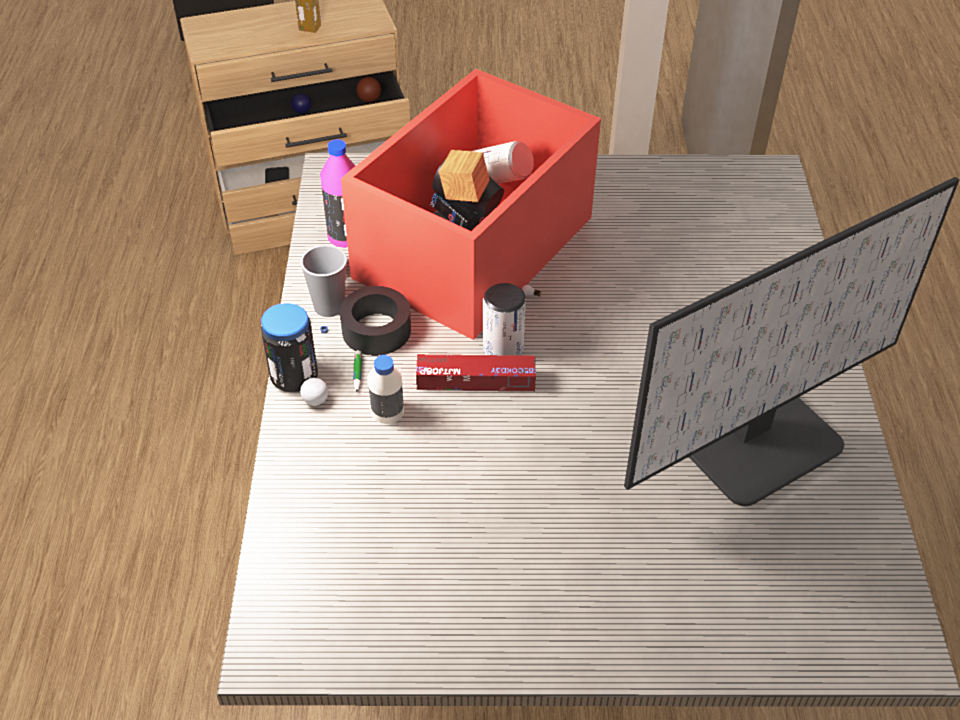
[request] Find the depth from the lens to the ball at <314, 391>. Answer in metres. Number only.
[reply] 1.81
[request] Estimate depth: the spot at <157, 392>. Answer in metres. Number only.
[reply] 2.91
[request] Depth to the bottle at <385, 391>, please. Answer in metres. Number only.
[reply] 1.76
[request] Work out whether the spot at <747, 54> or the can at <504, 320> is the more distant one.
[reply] spot at <747, 54>
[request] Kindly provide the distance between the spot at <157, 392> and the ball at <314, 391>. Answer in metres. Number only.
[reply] 1.23
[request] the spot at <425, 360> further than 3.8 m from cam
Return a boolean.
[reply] False
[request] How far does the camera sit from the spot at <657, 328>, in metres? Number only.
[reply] 1.41
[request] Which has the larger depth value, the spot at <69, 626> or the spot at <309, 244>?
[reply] spot at <69, 626>
